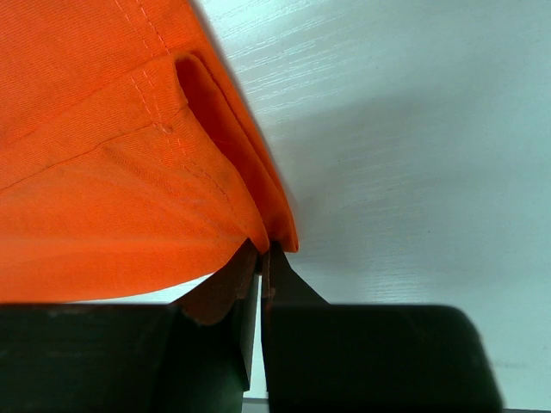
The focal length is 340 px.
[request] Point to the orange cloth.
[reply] [104, 155]
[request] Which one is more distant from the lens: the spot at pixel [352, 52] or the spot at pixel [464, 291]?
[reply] The spot at pixel [464, 291]
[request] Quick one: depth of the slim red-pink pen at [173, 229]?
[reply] I can't tell, because I don't see any slim red-pink pen.
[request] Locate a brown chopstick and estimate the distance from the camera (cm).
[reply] No brown chopstick in view, so I can't say.
